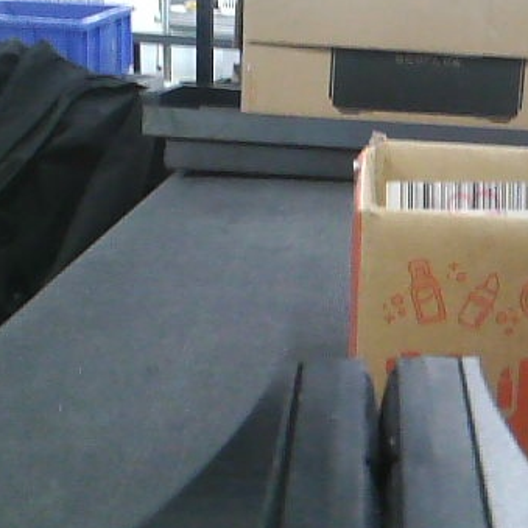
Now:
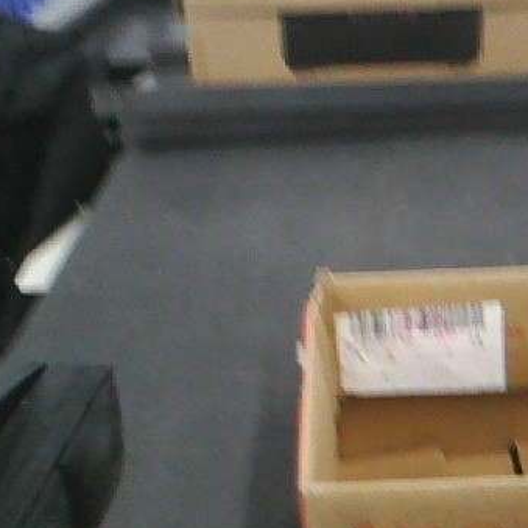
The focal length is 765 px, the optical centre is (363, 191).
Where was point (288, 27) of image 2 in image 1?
[338, 60]
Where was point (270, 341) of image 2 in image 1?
[298, 302]
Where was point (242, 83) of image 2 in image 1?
[289, 113]
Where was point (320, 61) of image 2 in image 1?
[366, 104]
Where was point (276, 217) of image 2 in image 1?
[310, 223]
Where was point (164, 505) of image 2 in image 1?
[180, 402]
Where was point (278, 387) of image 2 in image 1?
[305, 331]
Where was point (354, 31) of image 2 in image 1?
[401, 70]
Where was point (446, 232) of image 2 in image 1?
hidden
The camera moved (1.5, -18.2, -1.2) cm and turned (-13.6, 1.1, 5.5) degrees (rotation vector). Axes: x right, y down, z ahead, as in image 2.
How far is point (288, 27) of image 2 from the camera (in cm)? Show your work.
Match in image 1: (338, 60)
Lens distortion: small
Corrected for the turn = (338, 60) rotated by (13.6, -1.1, -5.5) degrees = (298, -135)
Shift in y = -135 - 27 = -162 px
Pixels from centre = -135 - 191 = -326 px
Depth = (focal length × move down - pixels from centre × move ahead) / shift = (765 × (-18.2) - (-326) × (-1.2)) / (-162) = (-13923 - 391.2) / (-162) = -14314.2 / (-162) = 88.4 cm
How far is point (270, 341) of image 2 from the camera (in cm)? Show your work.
Match in image 1: (298, 302)
Lens distortion: small
Corrected for the turn = (298, 302) rotated by (13.6, -1.1, -5.5) degrees = (286, 126)
Shift in y = 126 - 341 = -215 px
Pixels from centre = 126 - 191 = -65 px
Depth = (focal length × move down - pixels from centre × move ahead) / shift = (765 × (-18.2) - (-65) × (-1.2)) / (-215) = (-13923 - 78) / (-215) = -14001 / (-215) = 65.1 cm
